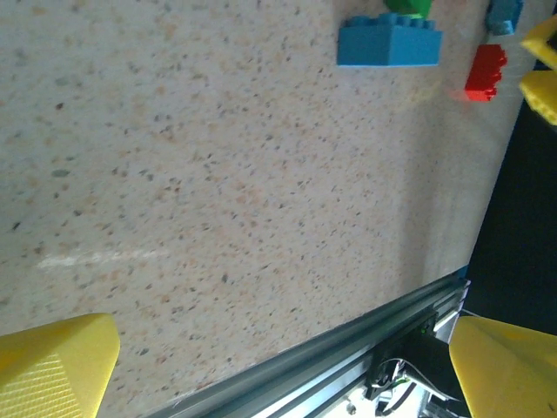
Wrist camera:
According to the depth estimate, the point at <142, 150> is 121 mm from the camera.
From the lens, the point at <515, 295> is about 636 mm away.
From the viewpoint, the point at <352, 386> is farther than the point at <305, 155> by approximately 168 mm.
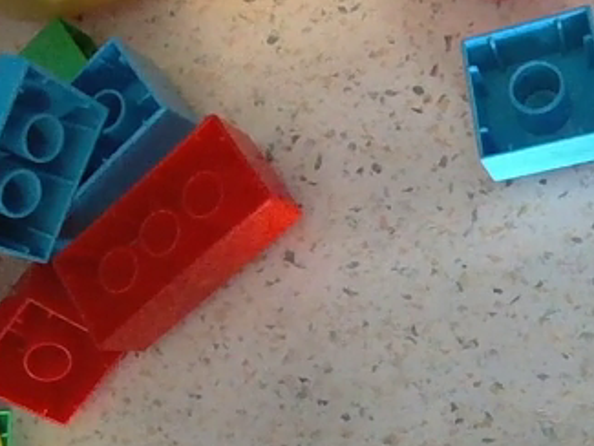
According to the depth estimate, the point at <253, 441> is 199 mm from the camera.
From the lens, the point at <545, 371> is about 169 mm away.
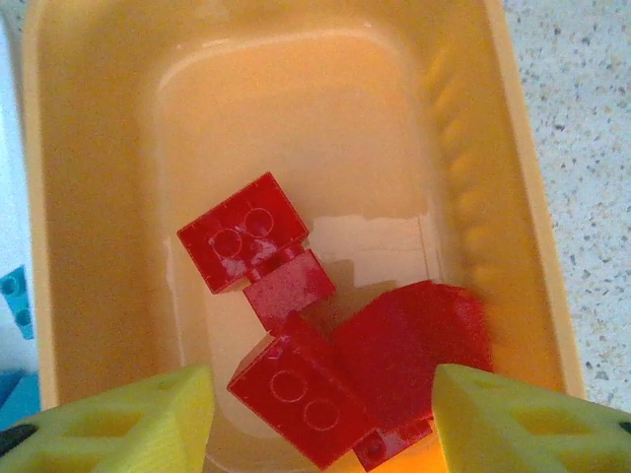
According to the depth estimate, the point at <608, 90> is 186 mm from the camera.
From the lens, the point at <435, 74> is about 174 mm away.
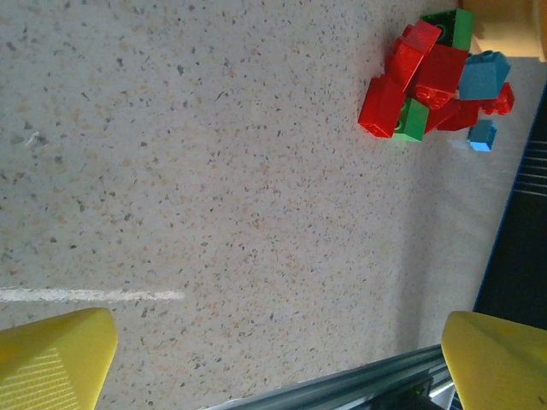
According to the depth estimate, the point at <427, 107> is 300 mm from the camera.
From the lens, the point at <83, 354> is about 80 mm away.
